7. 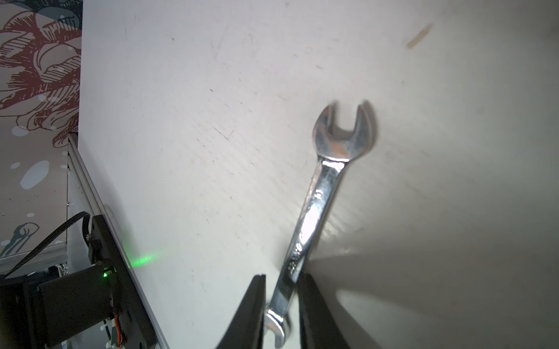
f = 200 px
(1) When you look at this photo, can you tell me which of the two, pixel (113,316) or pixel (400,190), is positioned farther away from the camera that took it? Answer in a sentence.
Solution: In this photo, of pixel (113,316) and pixel (400,190), the more distant one is pixel (113,316).
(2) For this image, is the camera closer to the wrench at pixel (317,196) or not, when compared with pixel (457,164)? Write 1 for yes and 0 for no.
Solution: 0
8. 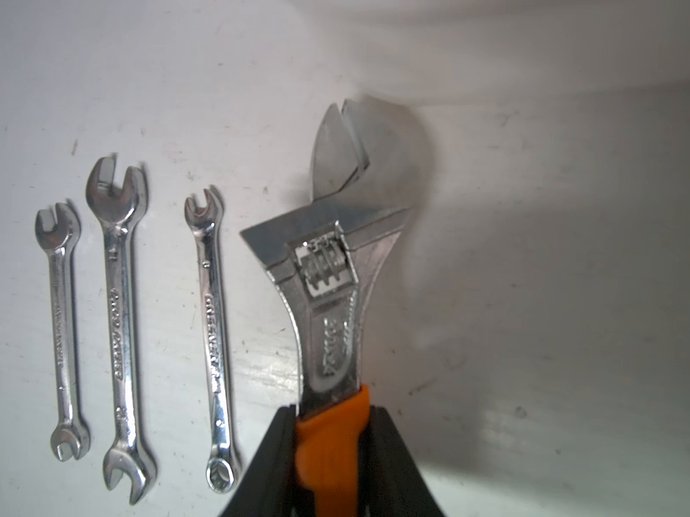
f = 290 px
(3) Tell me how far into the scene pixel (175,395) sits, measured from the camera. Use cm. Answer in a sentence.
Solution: From the viewpoint of this photo, pixel (175,395) is 12.6 cm away.
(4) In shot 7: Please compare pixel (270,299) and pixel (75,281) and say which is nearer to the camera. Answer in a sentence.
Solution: In the comparison between pixel (270,299) and pixel (75,281), the closer to the camera is pixel (270,299).
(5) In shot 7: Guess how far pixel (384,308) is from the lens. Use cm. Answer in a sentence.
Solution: From where the picture was taken, pixel (384,308) is about 7.2 cm away.
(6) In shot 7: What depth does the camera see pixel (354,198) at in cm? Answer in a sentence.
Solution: Looking through the camera, pixel (354,198) is about 7.7 cm away.
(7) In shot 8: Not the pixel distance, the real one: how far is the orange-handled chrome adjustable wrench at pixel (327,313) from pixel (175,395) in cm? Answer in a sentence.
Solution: As the crow flies, the orange-handled chrome adjustable wrench at pixel (327,313) to pixel (175,395) is 9.6 cm.
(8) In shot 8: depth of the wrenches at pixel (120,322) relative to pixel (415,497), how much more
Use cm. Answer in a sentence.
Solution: Along the viewing axis, the wrenches at pixel (120,322) lie beyond pixel (415,497) by 6.5 cm.
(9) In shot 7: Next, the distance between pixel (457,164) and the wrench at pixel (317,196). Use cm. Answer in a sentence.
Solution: The estimated distance from the wrench at pixel (317,196) to pixel (457,164) is 4.6 cm.
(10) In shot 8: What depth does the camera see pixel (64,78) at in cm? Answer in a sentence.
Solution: Relative to the camera, pixel (64,78) sits at a depth of 13.0 cm.
